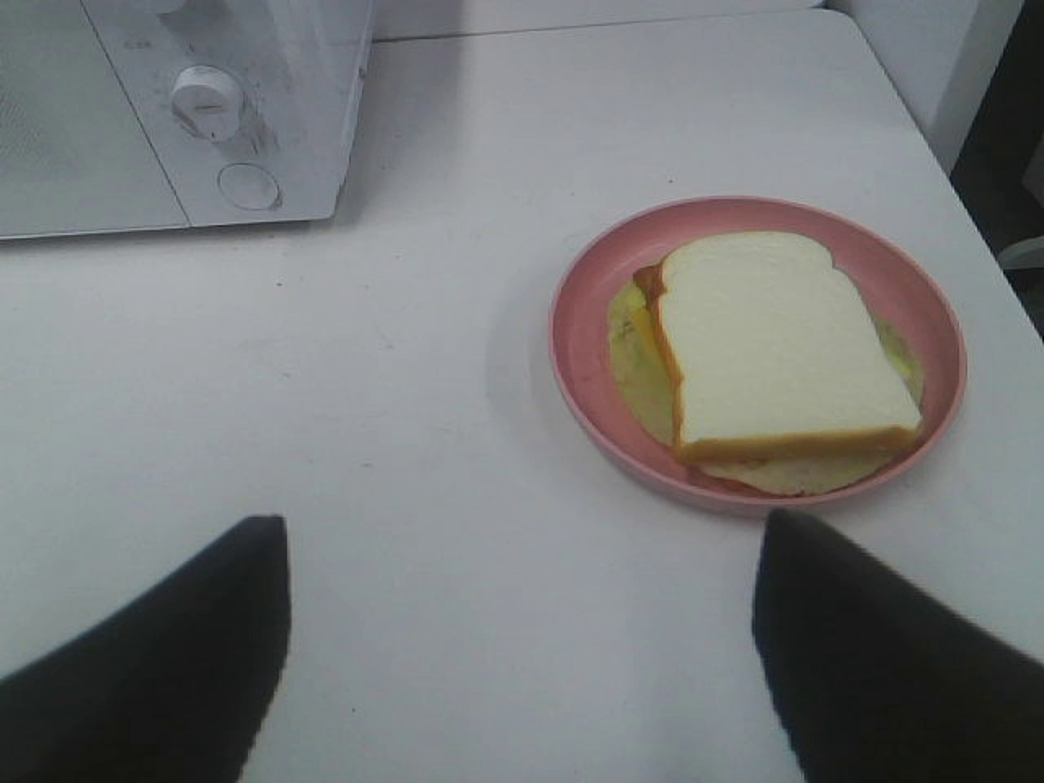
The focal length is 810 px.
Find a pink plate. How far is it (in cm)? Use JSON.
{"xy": [898, 289], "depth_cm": 45.0}
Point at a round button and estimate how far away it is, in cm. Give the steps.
Position in the image: (248, 186)
Opposite edges: (219, 186), (278, 186)
Size in the image = 278 - 219 = 59 px
Physical size: about 3.5 cm
Depth = focal length * physical size / size in the image = 810 * 3.5 / 59 = 48.1 cm
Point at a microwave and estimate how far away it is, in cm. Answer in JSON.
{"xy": [154, 113], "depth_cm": 46.3}
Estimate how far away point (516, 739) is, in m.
0.328
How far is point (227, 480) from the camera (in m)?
0.419
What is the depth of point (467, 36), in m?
0.701
